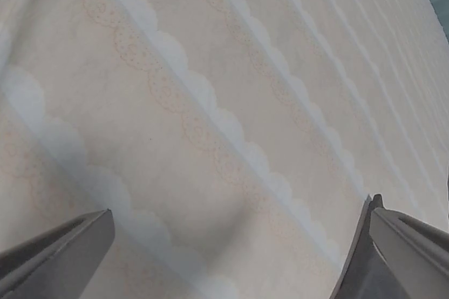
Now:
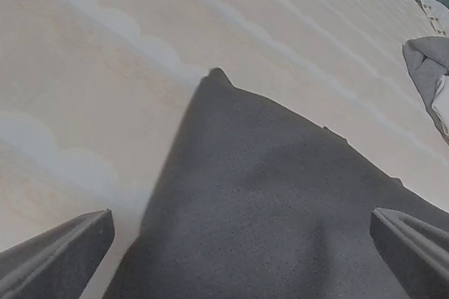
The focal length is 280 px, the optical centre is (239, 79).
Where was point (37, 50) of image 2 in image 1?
[322, 183]
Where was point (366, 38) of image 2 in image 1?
[433, 153]
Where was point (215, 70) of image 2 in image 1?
[374, 192]
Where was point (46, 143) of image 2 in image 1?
[324, 238]
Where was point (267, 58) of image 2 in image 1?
[391, 181]
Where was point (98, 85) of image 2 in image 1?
[340, 204]
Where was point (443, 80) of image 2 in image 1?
out of view
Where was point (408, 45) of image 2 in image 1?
out of view
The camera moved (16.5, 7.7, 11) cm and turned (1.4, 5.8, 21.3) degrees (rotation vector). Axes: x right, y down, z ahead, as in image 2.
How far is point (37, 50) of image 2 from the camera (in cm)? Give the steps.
Match in image 1: (322, 183)
Lens distortion: too large to triangulate
Depth ≈ 11.1 cm
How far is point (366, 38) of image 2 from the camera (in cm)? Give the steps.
Match in image 1: (433, 153)
Lens distortion: too large to triangulate
Depth ≈ 38.1 cm
